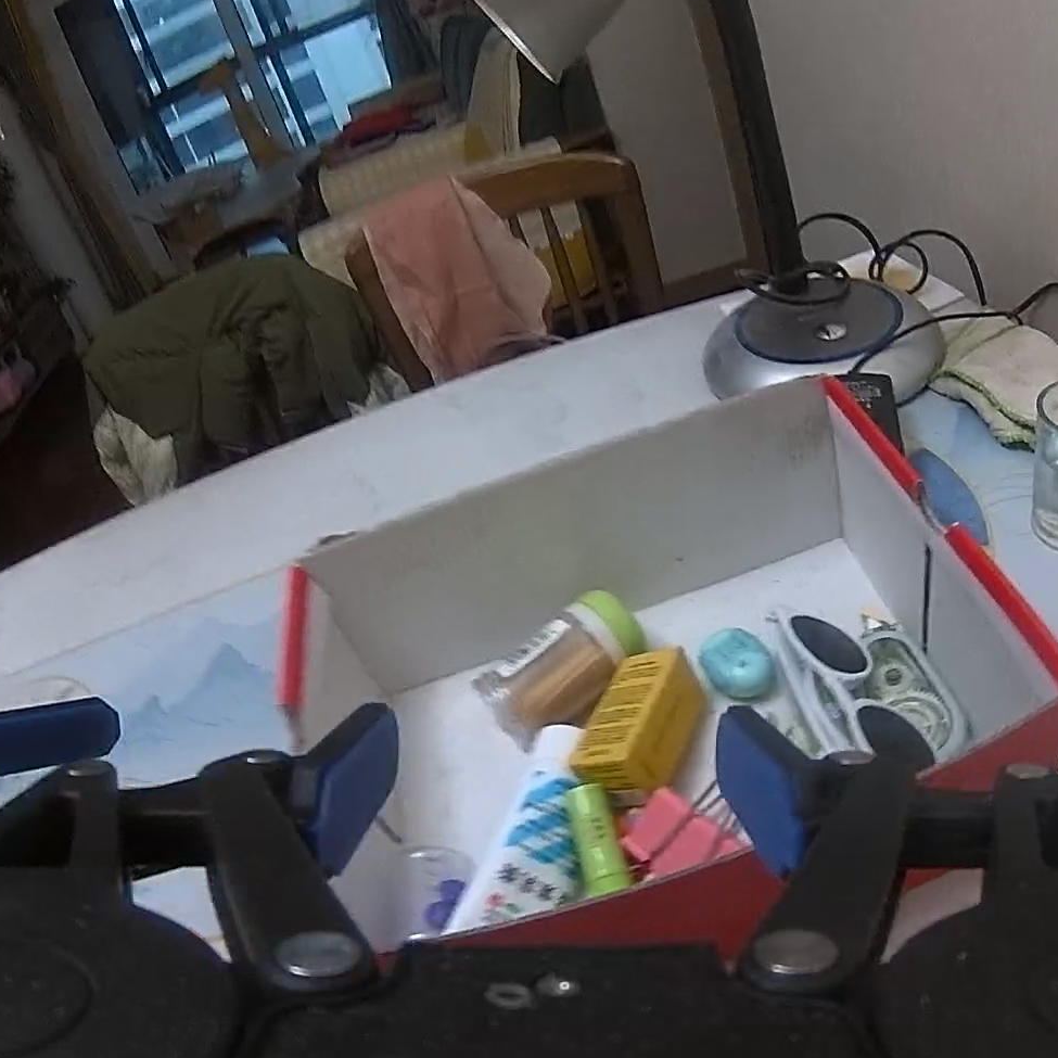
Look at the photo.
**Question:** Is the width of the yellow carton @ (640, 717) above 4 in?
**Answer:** Nope.

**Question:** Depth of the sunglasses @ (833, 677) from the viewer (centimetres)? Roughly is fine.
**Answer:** 33 cm.

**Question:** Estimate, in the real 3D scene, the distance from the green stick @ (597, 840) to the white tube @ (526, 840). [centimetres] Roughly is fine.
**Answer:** 3 cm.

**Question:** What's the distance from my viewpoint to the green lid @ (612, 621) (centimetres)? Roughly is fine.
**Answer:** 38 cm.

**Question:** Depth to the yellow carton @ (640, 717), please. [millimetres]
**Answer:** 337 mm.

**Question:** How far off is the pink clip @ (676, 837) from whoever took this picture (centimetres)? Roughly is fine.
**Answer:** 31 cm.

